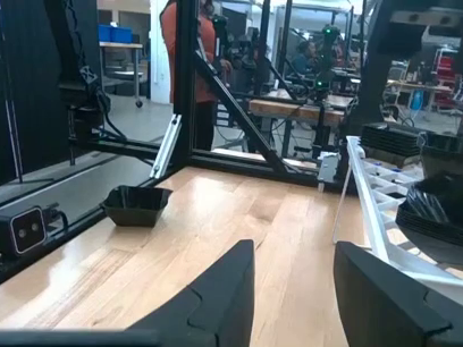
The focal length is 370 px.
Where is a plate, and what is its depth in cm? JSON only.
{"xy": [137, 204], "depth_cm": 54.8}
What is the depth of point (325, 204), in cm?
68.1
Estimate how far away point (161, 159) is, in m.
0.725
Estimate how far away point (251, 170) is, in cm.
79.3
